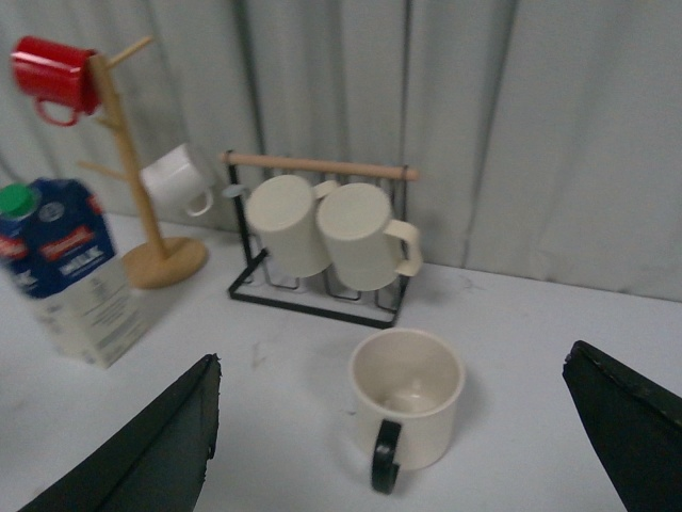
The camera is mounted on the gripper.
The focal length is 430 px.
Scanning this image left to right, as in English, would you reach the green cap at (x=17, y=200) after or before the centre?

Before

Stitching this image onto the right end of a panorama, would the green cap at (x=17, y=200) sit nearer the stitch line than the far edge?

Yes

